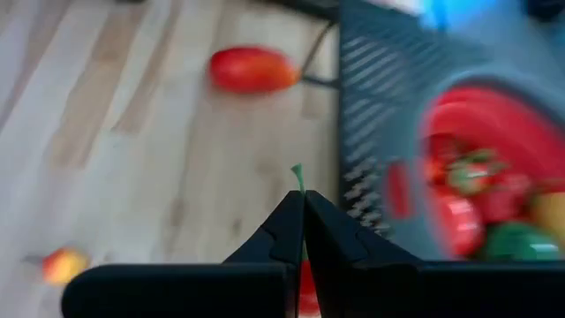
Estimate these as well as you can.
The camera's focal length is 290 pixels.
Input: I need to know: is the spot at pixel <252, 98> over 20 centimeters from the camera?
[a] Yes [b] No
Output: [a] Yes
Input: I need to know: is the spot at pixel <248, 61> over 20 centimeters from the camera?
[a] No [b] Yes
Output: [b] Yes
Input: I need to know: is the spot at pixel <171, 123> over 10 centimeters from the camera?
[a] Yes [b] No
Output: [a] Yes
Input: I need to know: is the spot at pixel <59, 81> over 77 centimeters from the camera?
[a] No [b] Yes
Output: [a] No
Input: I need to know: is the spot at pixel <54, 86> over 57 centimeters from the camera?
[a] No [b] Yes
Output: [a] No
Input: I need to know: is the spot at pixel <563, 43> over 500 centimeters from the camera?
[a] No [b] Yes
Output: [a] No
